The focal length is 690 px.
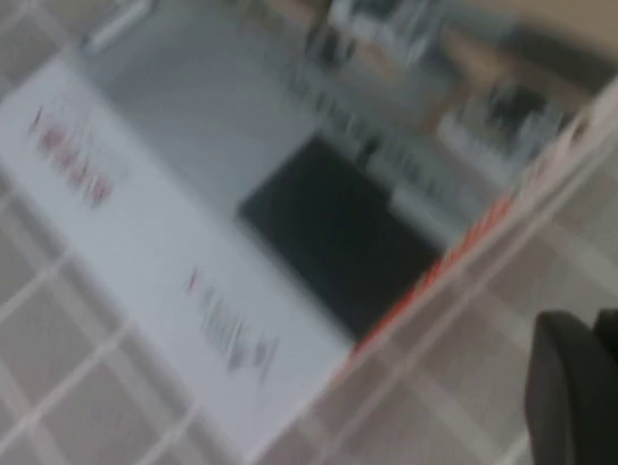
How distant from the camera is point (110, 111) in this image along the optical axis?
31.4cm

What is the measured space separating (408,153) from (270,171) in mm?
57

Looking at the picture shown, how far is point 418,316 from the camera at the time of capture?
0.904 feet

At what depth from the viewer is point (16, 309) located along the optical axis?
307 millimetres

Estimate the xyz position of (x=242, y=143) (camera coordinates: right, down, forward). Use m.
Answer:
(-0.028, -0.038, 0.294)

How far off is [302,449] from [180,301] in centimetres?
7.3

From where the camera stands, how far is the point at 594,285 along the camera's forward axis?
0.271 meters

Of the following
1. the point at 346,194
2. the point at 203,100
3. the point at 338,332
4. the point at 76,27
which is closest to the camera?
the point at 338,332

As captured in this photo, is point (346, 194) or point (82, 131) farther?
point (82, 131)

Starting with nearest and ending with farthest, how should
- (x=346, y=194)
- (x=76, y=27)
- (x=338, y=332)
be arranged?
(x=338, y=332)
(x=346, y=194)
(x=76, y=27)

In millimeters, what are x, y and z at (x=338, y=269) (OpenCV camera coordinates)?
(11, 14, 263)

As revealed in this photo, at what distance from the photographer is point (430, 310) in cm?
27.6

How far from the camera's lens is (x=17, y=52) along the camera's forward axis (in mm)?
371

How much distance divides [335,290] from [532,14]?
15.6 centimetres

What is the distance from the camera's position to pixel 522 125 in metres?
0.279

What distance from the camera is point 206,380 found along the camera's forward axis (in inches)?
9.99

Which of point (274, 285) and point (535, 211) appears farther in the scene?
point (535, 211)

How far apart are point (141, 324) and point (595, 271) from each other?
18.0 centimetres

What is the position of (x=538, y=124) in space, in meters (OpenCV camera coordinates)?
(0.093, -0.044, 0.280)

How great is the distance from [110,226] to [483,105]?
0.163 metres

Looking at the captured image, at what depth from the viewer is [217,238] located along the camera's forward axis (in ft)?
0.909

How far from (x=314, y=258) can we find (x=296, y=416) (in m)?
0.060
